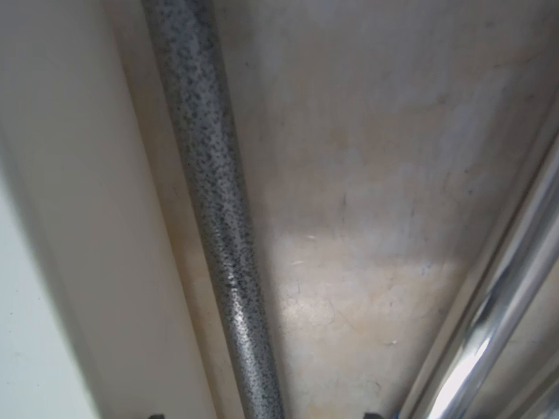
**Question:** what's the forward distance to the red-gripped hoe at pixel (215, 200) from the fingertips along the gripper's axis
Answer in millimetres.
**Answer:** roughly 39 mm

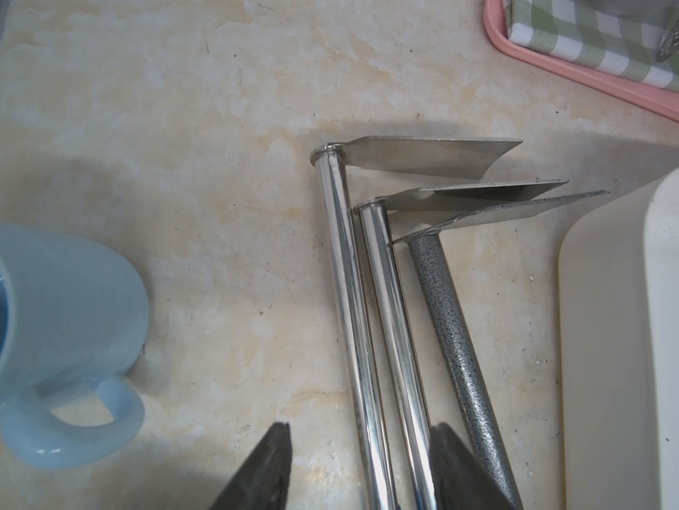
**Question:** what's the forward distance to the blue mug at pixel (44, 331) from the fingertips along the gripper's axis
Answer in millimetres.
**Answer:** roughly 37 mm

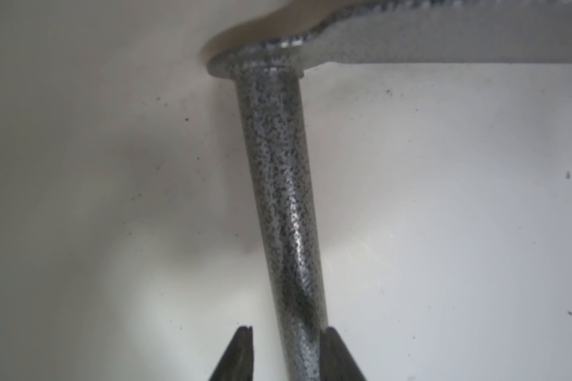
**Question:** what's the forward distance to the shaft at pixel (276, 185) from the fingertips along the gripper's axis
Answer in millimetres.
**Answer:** roughly 18 mm

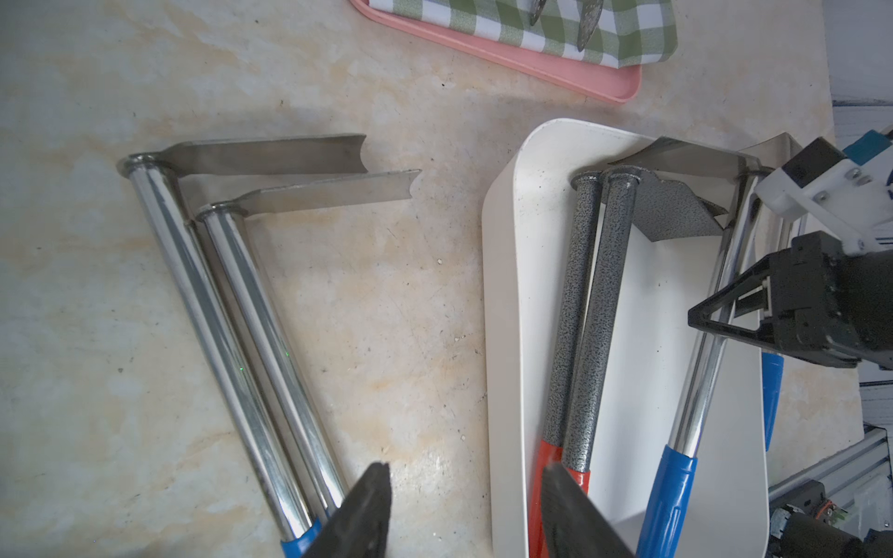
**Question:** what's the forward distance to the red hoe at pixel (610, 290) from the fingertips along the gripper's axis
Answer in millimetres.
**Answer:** roughly 161 mm

